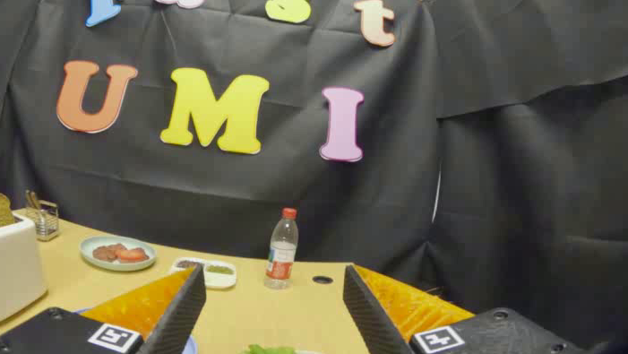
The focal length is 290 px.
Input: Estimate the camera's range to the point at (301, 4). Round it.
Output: around 99 cm
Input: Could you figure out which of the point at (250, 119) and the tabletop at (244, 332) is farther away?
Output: the point at (250, 119)
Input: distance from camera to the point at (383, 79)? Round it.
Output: around 105 cm
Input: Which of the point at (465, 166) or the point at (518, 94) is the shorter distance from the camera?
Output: the point at (518, 94)
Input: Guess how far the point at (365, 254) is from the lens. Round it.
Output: around 109 cm
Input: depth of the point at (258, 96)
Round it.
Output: around 99 cm
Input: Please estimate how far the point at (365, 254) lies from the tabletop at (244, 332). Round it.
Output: around 72 cm
